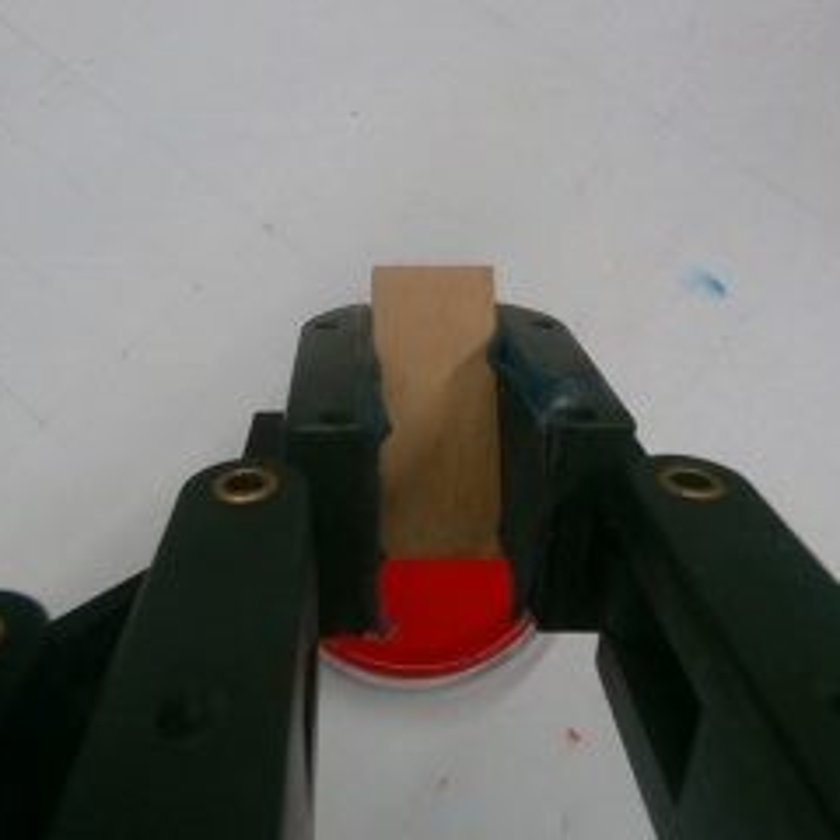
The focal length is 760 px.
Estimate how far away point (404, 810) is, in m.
0.179
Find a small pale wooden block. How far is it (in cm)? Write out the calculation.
Position in the image: (432, 302)
Edge pixels: (432, 266), (440, 553)
Size in the image = √((440 − 432)² + (553 − 266)²) = 287 px
Real size ≈ 3.8 cm
Distance = focal length × real size ÷ size in the image = 760 × 3.8 ÷ 287 = 10.1 cm
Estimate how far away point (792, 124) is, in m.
0.256
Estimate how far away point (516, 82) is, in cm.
26.3
